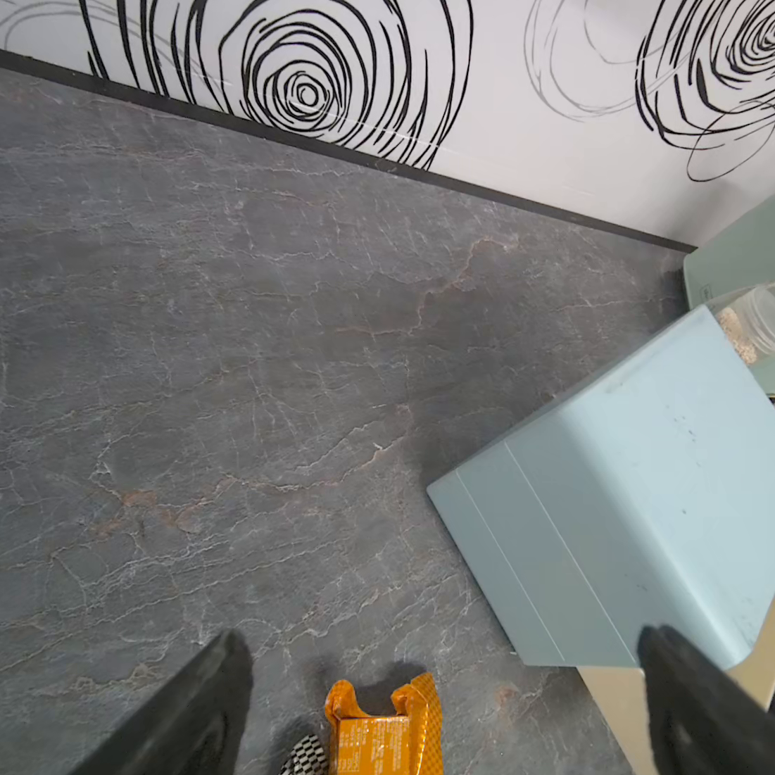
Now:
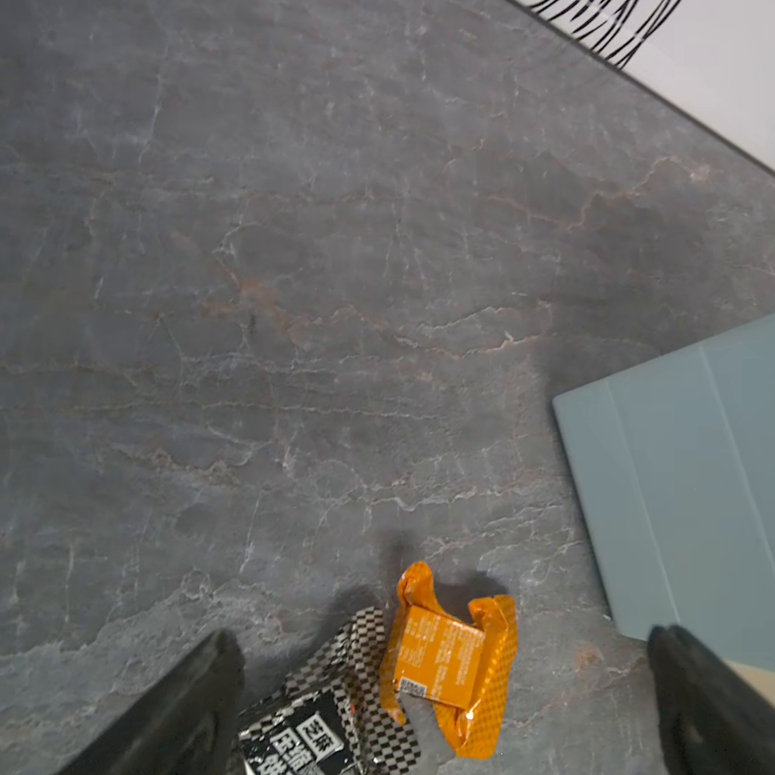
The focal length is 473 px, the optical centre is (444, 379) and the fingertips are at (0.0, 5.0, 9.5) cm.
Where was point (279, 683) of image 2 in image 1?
out of view
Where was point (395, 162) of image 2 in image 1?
[242, 332]
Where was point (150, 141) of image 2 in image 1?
[5, 399]
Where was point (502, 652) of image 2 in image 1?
[428, 725]
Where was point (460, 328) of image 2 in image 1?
[333, 456]
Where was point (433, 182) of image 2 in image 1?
[280, 337]
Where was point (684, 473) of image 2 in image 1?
[524, 535]
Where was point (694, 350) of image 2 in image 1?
[502, 445]
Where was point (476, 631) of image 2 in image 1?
[402, 718]
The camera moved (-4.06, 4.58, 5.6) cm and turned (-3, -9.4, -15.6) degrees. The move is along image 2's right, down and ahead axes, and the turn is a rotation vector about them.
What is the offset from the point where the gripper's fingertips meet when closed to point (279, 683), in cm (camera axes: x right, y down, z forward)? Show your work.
Match in image 1: out of view, so can't triangulate
Estimated depth ≈ 19.9 cm
Right of the camera ≈ -7.0 cm
Down from the camera ≈ 12.0 cm
From the fingertips = (right, down, depth) − fingertips = (-7.0, 12.0, 19.9) − (0.0, 5.0, 9.5) = (-7.0, 7.0, 10.4) cm
Between the fingers? no
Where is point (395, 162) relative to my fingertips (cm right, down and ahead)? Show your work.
Match in image 1: (242, 332)
Lens distortion: small, but non-square pixels can throw off triangulation
Estimated depth ≈ 28.8 cm
Right of the camera ≈ -3.0 cm
Down from the camera ≈ -12.4 cm
From the fingertips = (right, down, depth) − fingertips = (-3.0, -12.4, 28.8) − (0.0, 5.0, 9.5) = (-3.0, -17.4, 19.3) cm
Between the fingers? no
